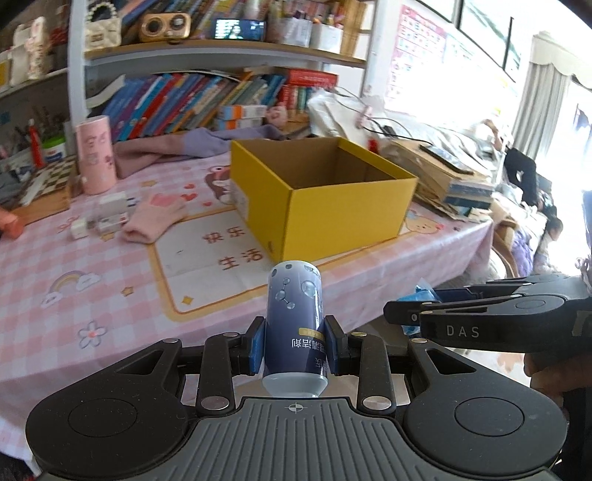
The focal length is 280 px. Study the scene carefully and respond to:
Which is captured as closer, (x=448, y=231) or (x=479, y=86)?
(x=448, y=231)

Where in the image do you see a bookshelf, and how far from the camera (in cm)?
[207, 100], 71.6 cm

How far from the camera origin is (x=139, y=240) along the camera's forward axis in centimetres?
36.5

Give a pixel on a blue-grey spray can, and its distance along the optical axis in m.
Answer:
[295, 326], 0.122 m

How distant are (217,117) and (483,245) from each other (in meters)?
0.874

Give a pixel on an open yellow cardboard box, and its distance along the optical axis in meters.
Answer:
[318, 200], 0.321 meters

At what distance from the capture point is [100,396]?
0.172ft

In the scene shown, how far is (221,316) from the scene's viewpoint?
11.58 inches

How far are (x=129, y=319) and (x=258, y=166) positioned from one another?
0.253 metres

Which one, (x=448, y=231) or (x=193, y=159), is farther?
(x=193, y=159)

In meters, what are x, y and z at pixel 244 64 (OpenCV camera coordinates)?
(-0.186, -0.668, 0.790)

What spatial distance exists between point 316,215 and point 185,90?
64.5cm

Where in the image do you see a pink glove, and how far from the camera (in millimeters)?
(154, 217), 401 millimeters

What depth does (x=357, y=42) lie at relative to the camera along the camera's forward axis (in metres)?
0.781

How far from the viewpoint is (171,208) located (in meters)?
0.437

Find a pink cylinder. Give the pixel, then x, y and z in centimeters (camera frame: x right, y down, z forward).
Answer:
(95, 159), at (-41.4, -19.6, 43.0)

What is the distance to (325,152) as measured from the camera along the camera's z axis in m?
0.535

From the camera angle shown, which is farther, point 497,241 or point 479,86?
point 479,86

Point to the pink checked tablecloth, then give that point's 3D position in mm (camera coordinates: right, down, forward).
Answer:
(93, 266), at (-291, 16, 315)

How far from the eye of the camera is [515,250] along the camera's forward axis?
1.106 metres

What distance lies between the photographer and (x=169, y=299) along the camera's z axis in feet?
0.985

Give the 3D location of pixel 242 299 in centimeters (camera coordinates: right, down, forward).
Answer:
(-6.5, 5.2, 31.8)

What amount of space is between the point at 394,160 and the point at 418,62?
113.0 cm
